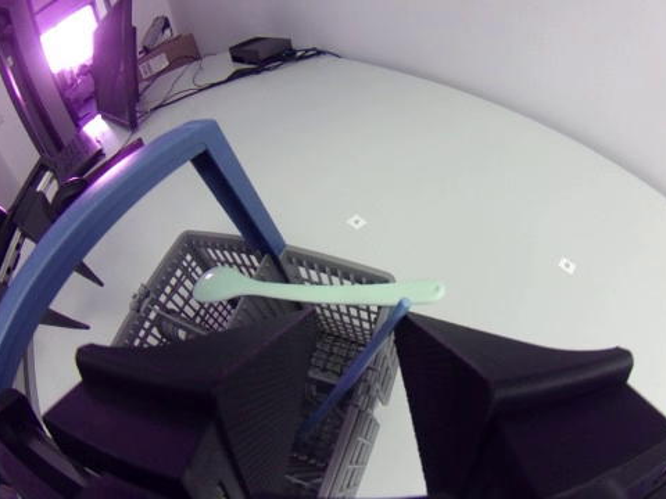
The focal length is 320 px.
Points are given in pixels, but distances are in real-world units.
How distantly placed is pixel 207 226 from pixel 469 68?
527 mm

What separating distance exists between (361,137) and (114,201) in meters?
0.42

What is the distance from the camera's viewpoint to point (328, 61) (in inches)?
28.48

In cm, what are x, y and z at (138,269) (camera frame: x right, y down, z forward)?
(-25.7, 2.9, 35.9)

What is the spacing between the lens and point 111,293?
0.34 m

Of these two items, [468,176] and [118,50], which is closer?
[468,176]

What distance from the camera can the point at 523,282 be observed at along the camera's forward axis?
0.854 ft

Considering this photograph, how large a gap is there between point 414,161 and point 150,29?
1154 mm

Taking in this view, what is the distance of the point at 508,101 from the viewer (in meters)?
0.46

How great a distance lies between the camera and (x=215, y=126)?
11.2 cm

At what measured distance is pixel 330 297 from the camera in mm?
146

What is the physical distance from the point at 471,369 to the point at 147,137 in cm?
80.6

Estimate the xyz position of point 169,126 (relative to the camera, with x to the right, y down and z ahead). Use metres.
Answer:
(-0.394, -0.284, 0.640)

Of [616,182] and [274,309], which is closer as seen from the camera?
[274,309]

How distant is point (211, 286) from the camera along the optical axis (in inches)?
6.82

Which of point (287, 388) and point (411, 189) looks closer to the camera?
point (287, 388)

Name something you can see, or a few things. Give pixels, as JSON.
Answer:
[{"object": "pale mint spoon", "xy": [317, 290]}]

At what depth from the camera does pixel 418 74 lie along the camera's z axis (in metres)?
0.59
